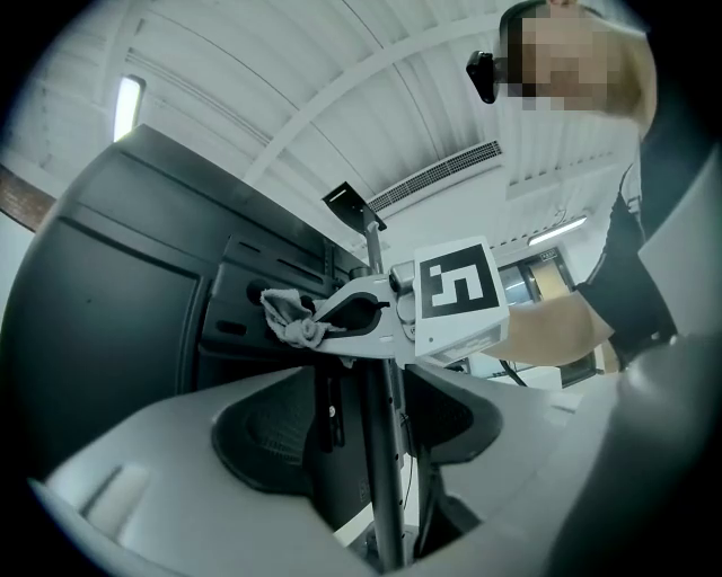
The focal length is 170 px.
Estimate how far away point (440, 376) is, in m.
0.066
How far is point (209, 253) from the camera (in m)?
0.201
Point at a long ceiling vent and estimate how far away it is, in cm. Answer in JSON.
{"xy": [472, 157], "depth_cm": 106.4}
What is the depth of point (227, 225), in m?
0.239
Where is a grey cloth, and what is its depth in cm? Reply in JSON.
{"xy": [289, 319], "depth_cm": 17.3}
